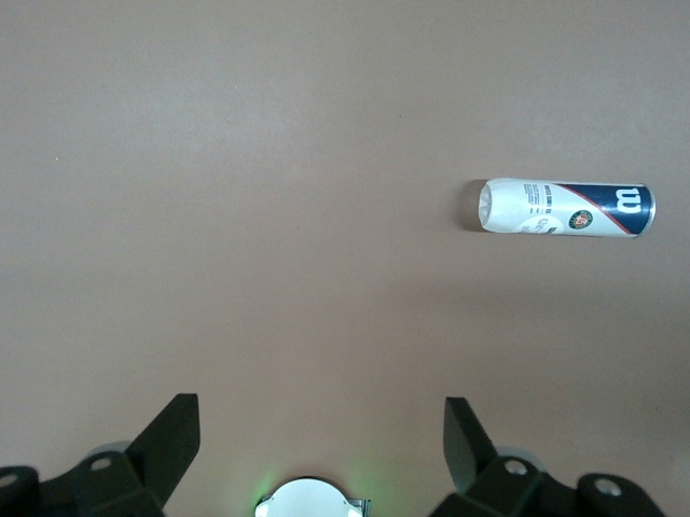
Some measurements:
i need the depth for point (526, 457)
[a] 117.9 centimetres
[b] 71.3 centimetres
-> [b] 71.3 centimetres
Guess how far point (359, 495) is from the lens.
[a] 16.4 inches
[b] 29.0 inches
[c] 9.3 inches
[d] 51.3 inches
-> [b] 29.0 inches
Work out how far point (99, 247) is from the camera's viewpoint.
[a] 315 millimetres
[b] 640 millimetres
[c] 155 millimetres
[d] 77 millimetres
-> [b] 640 millimetres
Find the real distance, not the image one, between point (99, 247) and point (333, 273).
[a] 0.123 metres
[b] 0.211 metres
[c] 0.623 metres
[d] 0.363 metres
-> [d] 0.363 metres
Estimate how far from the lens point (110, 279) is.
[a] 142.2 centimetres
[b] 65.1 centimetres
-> [b] 65.1 centimetres
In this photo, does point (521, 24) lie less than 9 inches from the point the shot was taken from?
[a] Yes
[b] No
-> [b] No
